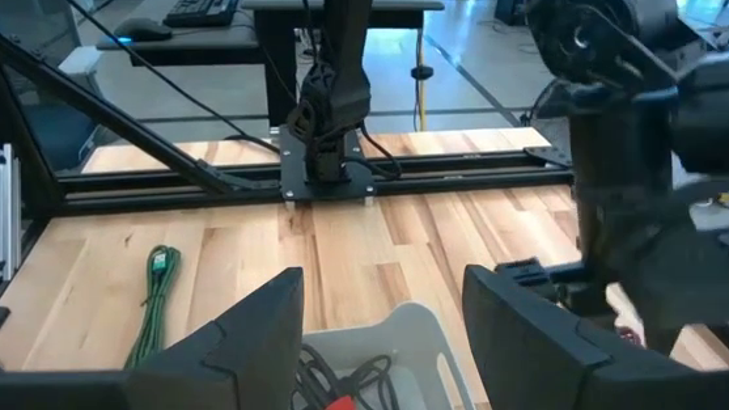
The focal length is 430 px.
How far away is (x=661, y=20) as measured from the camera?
0.839 ft

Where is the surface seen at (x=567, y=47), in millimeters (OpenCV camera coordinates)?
(123, -95, 262)

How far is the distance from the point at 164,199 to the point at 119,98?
108.18 inches

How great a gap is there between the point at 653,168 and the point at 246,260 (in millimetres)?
392

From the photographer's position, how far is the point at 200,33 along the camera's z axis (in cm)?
97.5

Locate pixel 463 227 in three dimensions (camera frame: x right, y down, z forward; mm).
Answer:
(128, 29, 556)

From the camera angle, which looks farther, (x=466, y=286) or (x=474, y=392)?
(x=474, y=392)

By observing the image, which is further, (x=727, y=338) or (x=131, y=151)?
(x=131, y=151)

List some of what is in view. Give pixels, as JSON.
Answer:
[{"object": "green cable", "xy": [155, 300]}]

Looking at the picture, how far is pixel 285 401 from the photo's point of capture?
0.084 metres

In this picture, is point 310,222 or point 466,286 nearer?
point 466,286

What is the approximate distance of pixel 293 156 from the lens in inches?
24.63

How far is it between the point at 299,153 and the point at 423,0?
1.885ft

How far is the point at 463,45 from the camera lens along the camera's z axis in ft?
13.671

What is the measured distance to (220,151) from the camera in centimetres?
66.8

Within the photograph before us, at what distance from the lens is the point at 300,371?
0.333 metres

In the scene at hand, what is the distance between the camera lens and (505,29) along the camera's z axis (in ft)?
15.476

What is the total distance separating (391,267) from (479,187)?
0.214 metres
